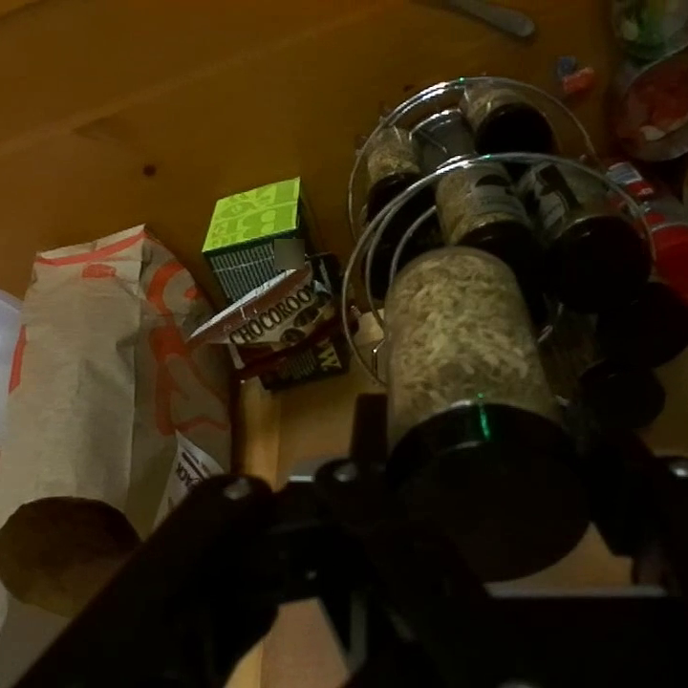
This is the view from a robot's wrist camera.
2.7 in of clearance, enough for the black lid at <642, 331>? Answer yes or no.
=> Yes.
